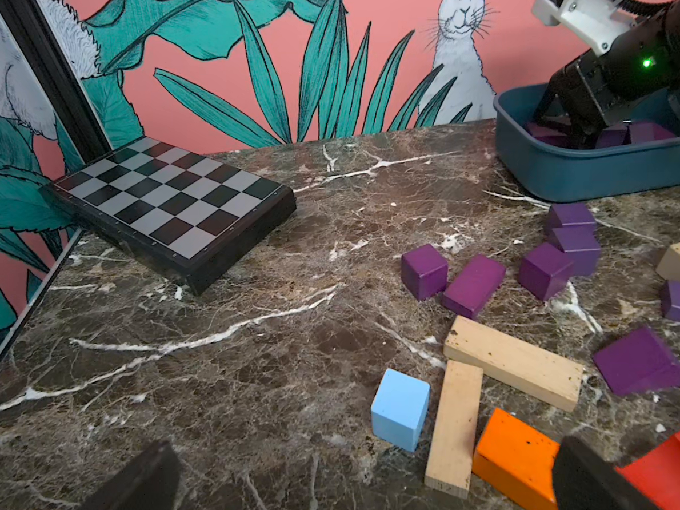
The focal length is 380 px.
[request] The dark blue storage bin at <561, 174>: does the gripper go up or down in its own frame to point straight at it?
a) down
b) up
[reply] a
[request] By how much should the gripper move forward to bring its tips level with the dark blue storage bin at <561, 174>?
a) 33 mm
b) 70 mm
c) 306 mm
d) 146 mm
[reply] c
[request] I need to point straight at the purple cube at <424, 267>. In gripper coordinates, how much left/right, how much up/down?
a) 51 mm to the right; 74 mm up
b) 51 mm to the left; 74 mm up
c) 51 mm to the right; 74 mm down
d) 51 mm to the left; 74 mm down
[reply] c
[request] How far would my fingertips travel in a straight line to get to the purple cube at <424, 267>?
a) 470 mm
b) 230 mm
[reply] b
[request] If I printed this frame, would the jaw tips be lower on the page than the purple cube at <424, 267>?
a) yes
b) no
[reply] a
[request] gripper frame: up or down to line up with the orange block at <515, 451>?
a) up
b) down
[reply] b
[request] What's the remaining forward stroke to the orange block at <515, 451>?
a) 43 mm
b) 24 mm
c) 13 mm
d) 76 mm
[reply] d
